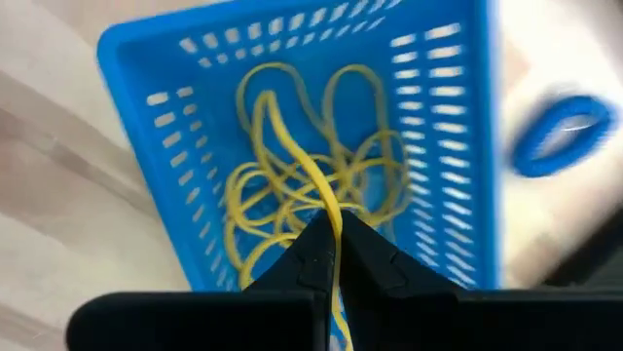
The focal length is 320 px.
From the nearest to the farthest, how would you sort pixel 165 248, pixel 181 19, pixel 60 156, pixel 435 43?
pixel 181 19 < pixel 435 43 < pixel 60 156 < pixel 165 248

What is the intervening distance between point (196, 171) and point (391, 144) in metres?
0.096

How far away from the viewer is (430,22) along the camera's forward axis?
4.61 inches

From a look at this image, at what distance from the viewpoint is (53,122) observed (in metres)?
0.140

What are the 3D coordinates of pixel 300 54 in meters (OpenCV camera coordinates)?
(-0.004, -0.054, 0.144)

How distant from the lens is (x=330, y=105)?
0.507 ft

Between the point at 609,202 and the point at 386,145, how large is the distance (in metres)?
0.159

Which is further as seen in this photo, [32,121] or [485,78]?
[32,121]

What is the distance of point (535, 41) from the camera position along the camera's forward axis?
0.163 m

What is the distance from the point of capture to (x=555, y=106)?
0.170 m

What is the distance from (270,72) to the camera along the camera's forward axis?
14.5 cm

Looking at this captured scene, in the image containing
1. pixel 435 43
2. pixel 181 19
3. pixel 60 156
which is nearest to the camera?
pixel 181 19

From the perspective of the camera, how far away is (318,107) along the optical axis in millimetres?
154

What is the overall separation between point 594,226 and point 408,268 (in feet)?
0.700

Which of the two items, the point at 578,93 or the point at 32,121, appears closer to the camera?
the point at 32,121

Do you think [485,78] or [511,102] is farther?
[511,102]

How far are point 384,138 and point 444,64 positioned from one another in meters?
0.050

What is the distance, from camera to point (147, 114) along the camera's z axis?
97 millimetres

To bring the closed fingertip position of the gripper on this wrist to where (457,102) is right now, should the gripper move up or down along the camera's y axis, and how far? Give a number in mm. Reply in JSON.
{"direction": "up", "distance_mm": 45}

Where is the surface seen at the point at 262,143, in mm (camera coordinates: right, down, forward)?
(-23, -14, 152)

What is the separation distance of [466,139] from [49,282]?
0.209 metres

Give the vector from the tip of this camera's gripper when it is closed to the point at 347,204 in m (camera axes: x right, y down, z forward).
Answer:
(0.009, -0.002, 0.056)

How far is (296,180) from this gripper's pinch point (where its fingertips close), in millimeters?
54

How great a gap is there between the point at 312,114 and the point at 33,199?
0.138 meters

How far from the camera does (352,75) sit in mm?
152

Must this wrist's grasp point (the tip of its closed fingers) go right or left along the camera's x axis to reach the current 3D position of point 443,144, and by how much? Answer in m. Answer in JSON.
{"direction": "right", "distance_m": 0.046}

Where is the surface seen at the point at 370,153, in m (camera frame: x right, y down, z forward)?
(0.031, -0.010, 0.164)
